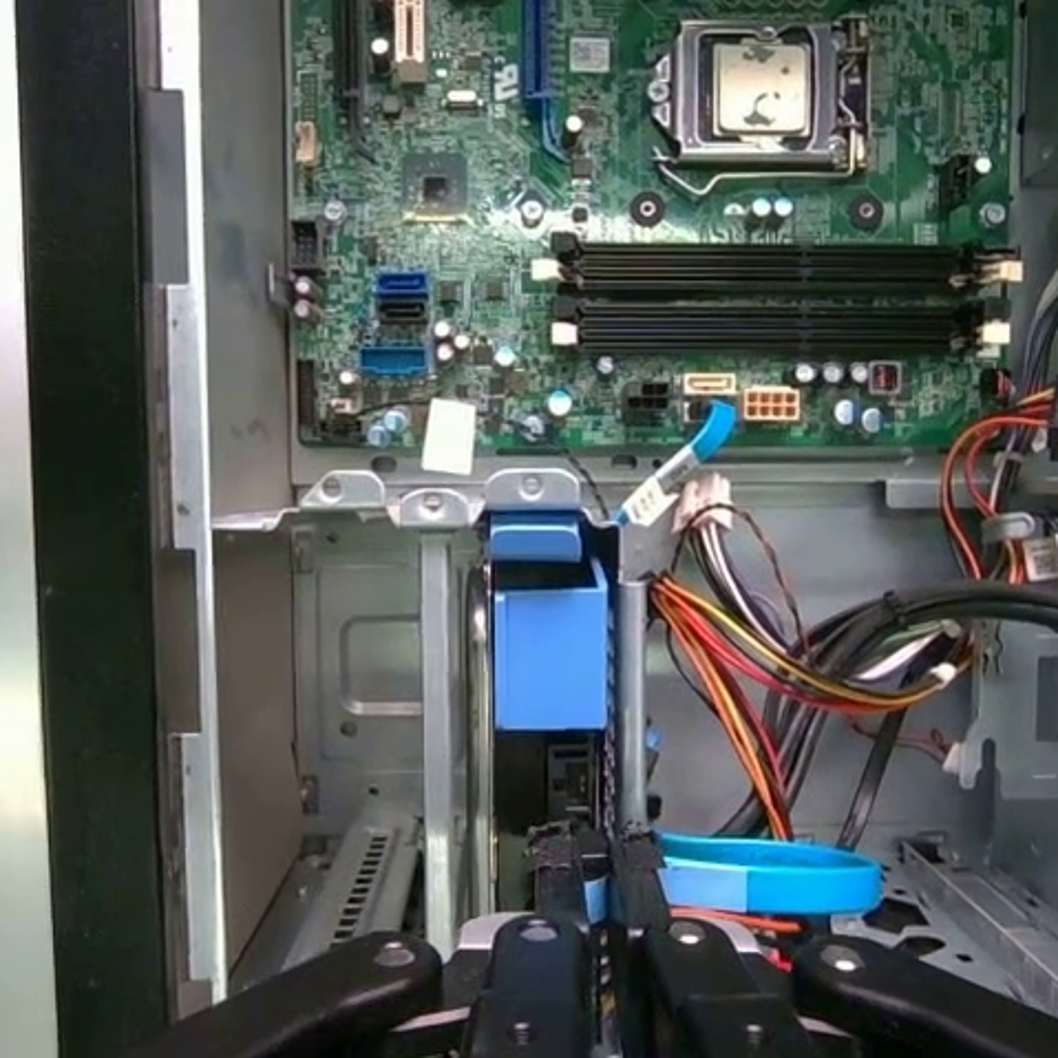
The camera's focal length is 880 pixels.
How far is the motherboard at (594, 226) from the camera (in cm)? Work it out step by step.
Real size ≈ 24.6 cm
Edge pixels: (290, 226), (1006, 226)
Size in pixels = 1006 - 290 = 716 px
Distance = focal length * real size / size in pixels = 880 * 24.6 / 716 = 30.2 cm
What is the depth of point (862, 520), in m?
0.318
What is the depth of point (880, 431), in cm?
30.6
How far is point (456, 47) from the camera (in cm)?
29.4
